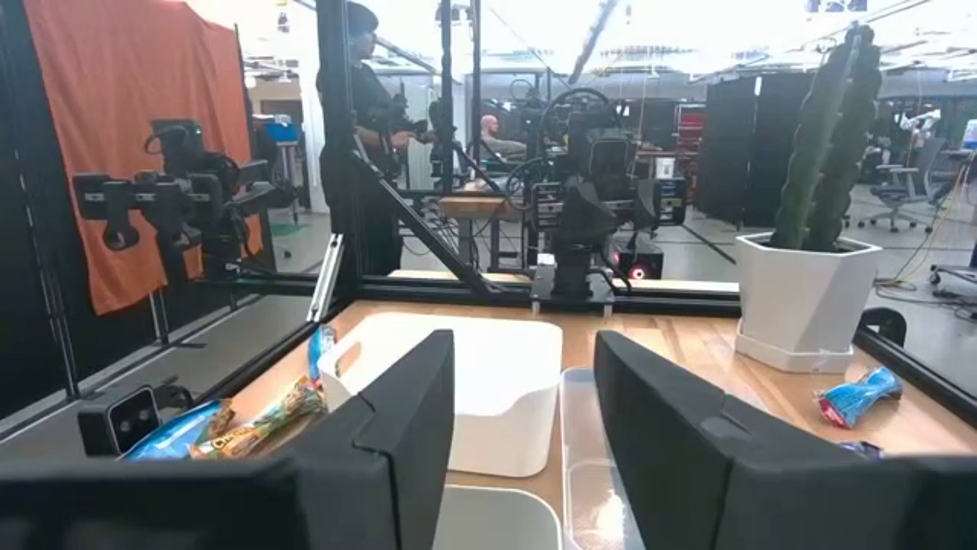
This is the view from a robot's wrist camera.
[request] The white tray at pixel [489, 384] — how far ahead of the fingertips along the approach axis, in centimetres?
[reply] About 34.0 cm, forward only.
